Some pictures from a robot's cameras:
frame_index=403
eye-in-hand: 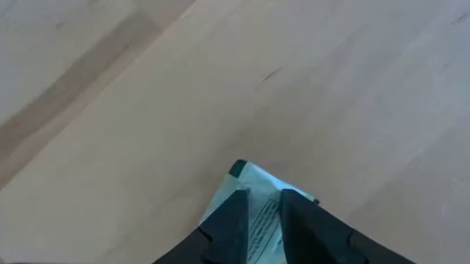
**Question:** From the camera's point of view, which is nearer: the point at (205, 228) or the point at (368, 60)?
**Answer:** the point at (205, 228)

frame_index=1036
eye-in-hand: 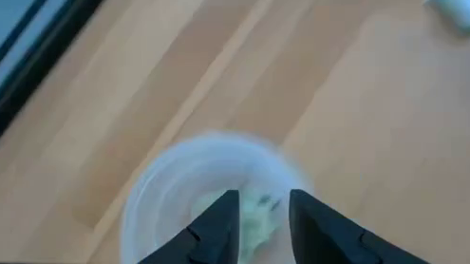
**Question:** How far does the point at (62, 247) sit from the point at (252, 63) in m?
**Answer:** 0.231 metres

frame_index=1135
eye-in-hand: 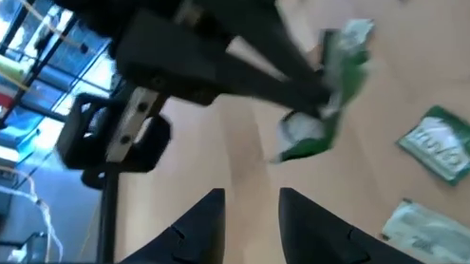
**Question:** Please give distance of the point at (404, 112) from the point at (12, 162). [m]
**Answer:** 4.671 metres

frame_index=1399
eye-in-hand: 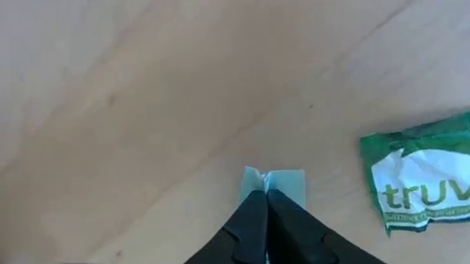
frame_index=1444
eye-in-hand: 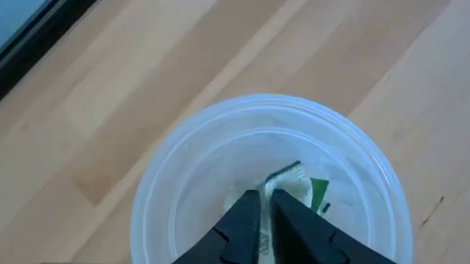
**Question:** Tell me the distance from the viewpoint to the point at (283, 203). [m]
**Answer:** 0.090 metres

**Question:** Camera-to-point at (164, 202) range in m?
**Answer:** 0.133 metres

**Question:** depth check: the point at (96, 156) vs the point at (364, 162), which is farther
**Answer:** the point at (96, 156)

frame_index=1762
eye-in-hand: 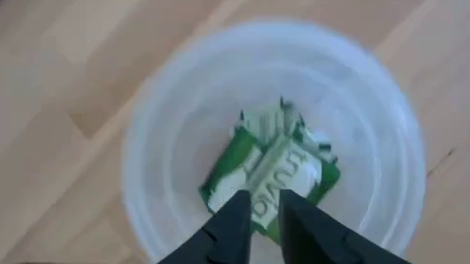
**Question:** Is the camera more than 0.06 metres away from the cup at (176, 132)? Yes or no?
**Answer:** yes

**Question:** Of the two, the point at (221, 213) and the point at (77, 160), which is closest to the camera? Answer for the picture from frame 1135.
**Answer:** the point at (221, 213)

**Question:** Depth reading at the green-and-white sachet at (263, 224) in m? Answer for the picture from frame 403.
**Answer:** 0.101 metres

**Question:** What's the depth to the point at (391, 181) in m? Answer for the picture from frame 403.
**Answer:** 0.106 metres

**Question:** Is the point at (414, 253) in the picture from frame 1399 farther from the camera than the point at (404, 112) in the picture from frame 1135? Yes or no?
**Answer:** no

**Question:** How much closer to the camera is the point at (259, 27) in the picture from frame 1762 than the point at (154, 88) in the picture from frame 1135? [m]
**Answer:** 0.020 metres

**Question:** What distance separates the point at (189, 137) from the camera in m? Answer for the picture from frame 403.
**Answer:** 0.107 metres

